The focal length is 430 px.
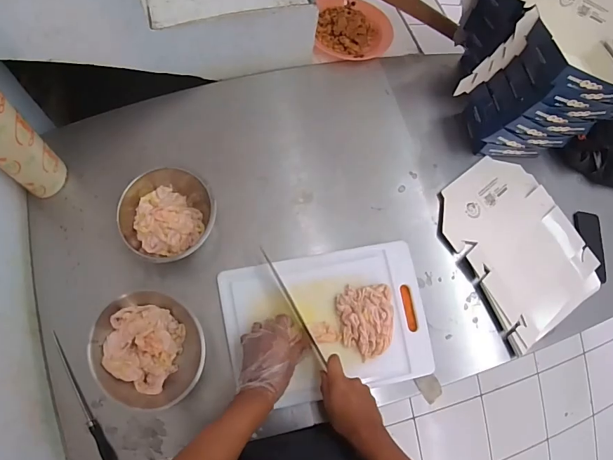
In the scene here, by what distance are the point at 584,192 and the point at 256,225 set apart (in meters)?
0.799

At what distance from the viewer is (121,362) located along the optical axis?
2.084 ft

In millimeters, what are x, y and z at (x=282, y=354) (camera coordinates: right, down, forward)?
(-34, 183, 616)

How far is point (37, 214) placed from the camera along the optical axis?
0.754 m

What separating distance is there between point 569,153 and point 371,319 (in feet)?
2.140

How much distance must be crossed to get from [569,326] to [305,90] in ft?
2.514

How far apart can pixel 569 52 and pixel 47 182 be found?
1033 millimetres

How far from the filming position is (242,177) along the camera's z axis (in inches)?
32.58

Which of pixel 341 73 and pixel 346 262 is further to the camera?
pixel 341 73

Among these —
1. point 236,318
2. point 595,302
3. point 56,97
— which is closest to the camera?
point 236,318

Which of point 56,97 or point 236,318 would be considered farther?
point 56,97

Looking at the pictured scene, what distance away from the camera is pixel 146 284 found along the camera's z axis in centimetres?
72.2

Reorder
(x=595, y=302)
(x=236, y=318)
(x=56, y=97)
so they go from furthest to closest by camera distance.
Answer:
(x=56, y=97), (x=595, y=302), (x=236, y=318)

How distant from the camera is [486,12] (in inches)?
29.50

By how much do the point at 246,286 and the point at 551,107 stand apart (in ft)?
2.156

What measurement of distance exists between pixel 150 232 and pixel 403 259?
456 millimetres

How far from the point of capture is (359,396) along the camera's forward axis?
0.613 m

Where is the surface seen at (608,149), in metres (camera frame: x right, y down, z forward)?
(0.765, -0.232, 0.882)

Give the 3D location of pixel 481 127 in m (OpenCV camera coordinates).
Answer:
(0.356, -0.216, 0.809)

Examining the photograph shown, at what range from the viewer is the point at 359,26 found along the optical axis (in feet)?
3.021

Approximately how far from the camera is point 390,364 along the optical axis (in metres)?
0.707

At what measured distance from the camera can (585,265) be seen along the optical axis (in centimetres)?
79.7
